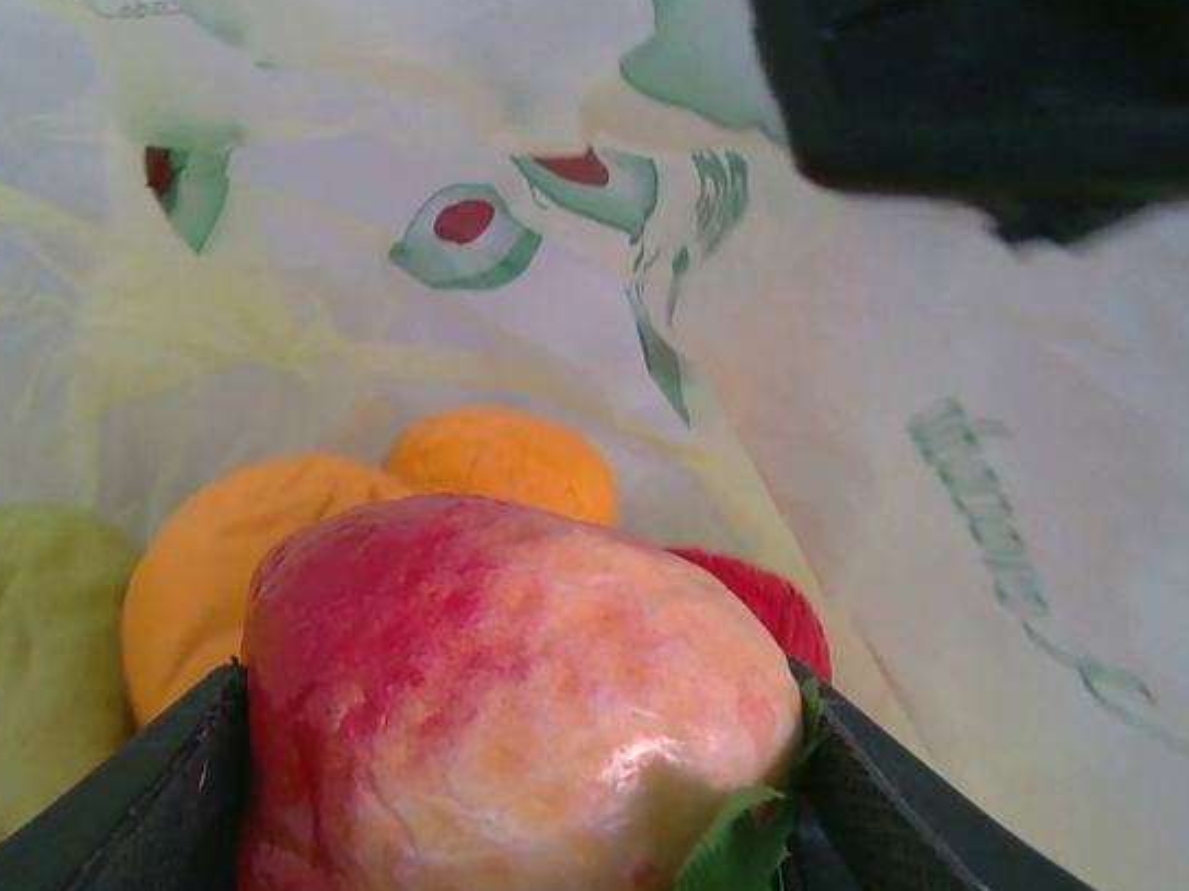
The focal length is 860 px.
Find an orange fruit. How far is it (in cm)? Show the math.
Pixel: (185, 596)
Opposite edges: (123, 663), (339, 458)
Apparent span = sqrt((339 - 123)^2 + (663 - 458)^2) = 298 px
Real span: about 5.2 cm
Depth = focal length * real span / apparent span = 860 * 5.2 / 298 = 15.0 cm
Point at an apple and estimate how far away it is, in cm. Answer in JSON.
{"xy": [511, 703], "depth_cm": 7.3}
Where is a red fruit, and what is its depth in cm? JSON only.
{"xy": [760, 585], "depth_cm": 19.1}
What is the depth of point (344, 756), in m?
0.073
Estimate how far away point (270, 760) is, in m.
0.081
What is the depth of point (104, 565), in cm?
16.7
